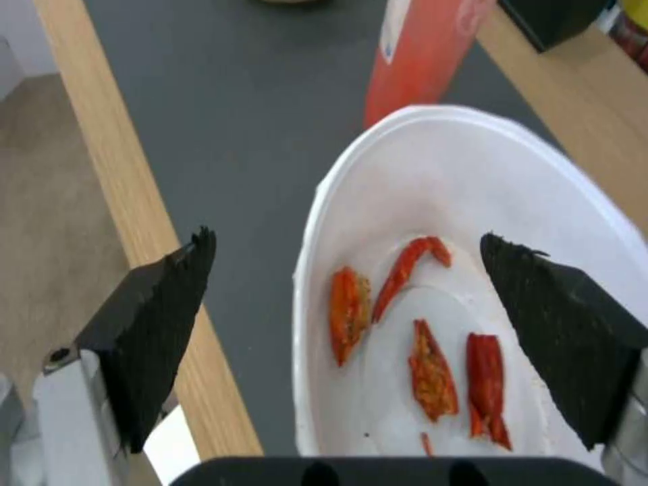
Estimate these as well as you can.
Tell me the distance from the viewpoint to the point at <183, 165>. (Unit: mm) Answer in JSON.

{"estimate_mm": 276}

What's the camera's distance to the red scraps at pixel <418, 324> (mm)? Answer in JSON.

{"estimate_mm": 260}

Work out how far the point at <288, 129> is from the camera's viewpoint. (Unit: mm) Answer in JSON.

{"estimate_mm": 311}

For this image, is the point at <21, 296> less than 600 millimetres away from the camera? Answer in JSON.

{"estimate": false}

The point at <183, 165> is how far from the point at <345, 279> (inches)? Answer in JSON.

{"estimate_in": 6.2}

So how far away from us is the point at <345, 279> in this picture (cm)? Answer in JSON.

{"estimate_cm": 23.1}

